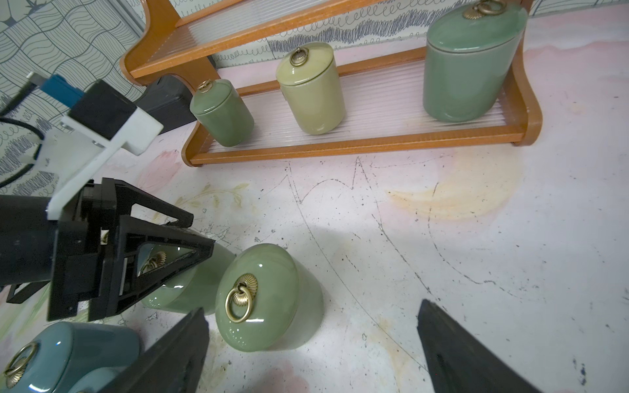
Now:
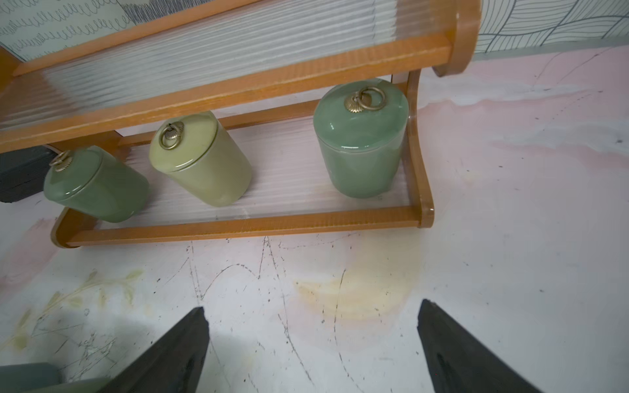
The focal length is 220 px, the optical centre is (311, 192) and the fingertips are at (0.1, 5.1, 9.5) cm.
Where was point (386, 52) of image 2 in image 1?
out of view
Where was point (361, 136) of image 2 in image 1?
[480, 37]
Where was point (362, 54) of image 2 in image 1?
out of view
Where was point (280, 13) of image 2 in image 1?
out of view
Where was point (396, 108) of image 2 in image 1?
[516, 14]
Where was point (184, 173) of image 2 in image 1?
[301, 91]
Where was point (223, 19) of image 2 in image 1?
out of view
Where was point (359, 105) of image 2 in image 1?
[479, 11]
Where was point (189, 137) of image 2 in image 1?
[313, 58]
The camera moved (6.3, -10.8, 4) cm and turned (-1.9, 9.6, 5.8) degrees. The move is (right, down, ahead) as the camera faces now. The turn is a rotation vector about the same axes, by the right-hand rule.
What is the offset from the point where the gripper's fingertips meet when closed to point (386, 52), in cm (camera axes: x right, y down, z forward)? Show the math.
In image 1: out of view, so can't triangulate
Estimated depth ~ 12.6 cm
Right of the camera ~ 4.3 cm
Down from the camera ~ -7.5 cm
Offset = (right, down, depth) - fingertips = (4.3, -7.5, 12.6) - (0.1, 5.1, 9.5) = (4.2, -12.6, 3.1) cm
If I closed now, would that point be between the fingertips? no
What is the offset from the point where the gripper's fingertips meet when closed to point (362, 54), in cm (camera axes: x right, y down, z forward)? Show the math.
In image 1: out of view, so can't triangulate
Estimated depth ~ 13.0 cm
Right of the camera ~ 3.1 cm
Down from the camera ~ -7.6 cm
Offset = (right, down, depth) - fingertips = (3.1, -7.6, 13.0) - (0.1, 5.1, 9.5) = (3.0, -12.7, 3.5) cm
If I closed now, would that point be between the fingertips? no
